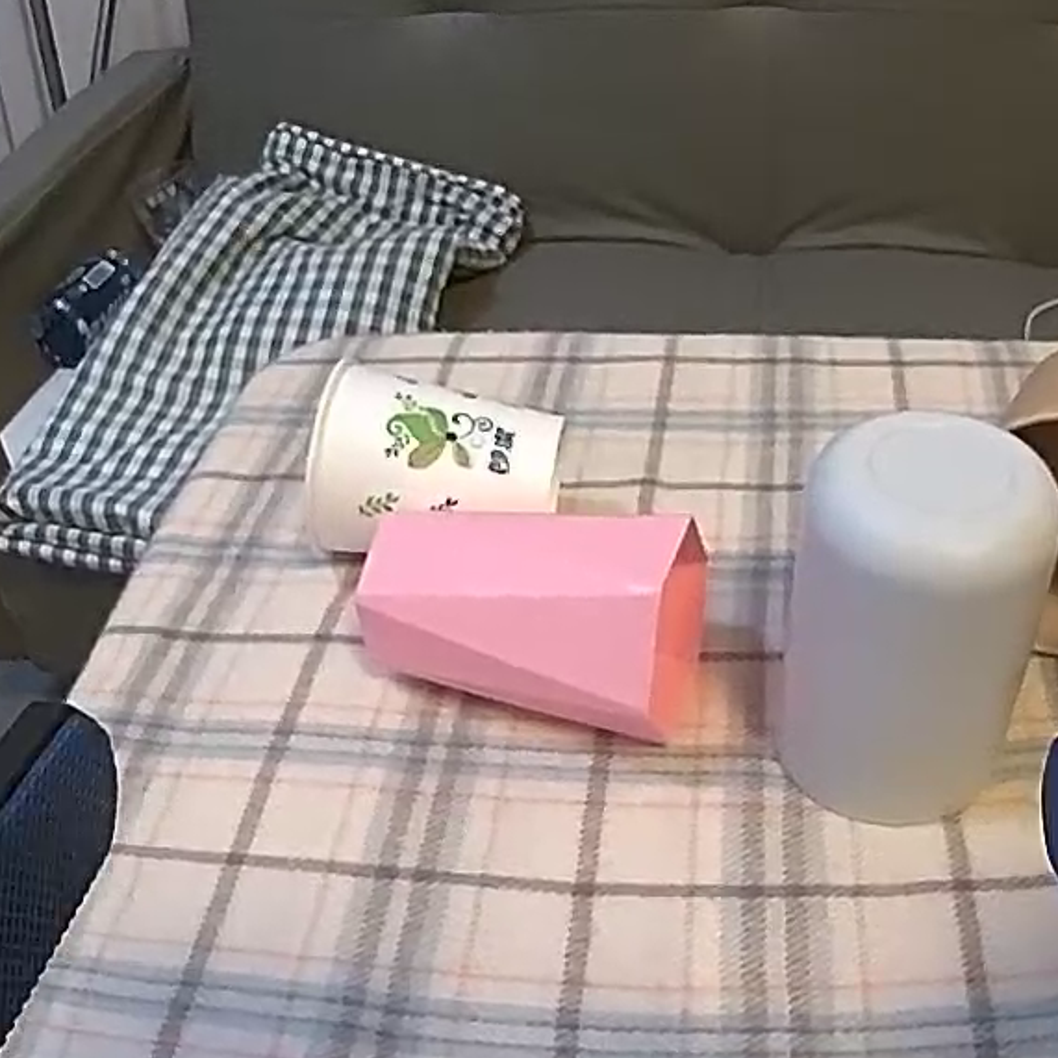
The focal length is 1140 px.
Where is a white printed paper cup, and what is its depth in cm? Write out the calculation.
Pixel: (434, 453)
Endpoints: (306, 455), (554, 475)
Span in pixels = sqrt((554 - 306)^2 + (475 - 455)^2) = 249 px
True span: about 8.2 cm
Distance from the camera = focal length * true span / span in pixels = 1140 * 8.2 / 249 = 37.5 cm
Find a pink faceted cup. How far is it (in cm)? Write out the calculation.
Pixel: (540, 619)
Endpoints: (530, 512), (530, 714)
Span in pixels = 714 - 512 = 202 px
True span: about 5.9 cm
Distance from the camera = focal length * true span / span in pixels = 1140 * 5.9 / 202 = 33.3 cm
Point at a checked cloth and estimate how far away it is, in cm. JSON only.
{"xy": [286, 314], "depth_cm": 88.3}
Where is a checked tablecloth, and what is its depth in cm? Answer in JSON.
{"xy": [545, 944], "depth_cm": 27.2}
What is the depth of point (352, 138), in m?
1.093
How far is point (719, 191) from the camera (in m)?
1.059
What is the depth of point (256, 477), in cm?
45.3
